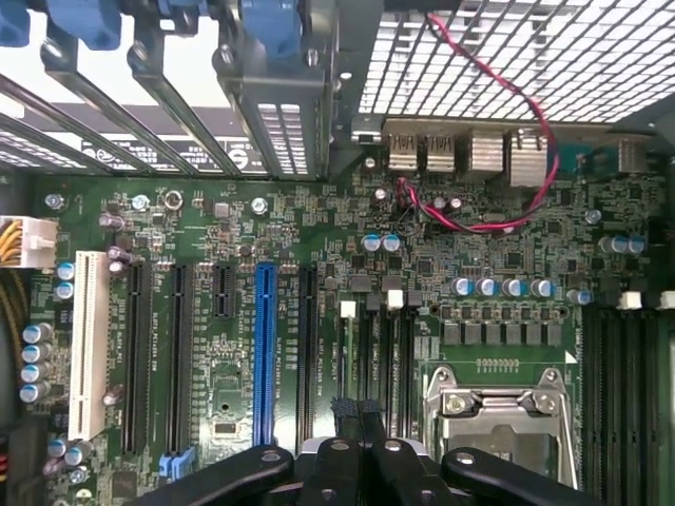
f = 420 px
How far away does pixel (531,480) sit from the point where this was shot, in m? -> 0.08m
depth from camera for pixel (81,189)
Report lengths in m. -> 0.21m
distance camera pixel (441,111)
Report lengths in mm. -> 170mm
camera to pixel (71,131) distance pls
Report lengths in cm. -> 14cm
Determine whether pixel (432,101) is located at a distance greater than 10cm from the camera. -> Yes
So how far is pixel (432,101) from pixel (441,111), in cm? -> 1cm
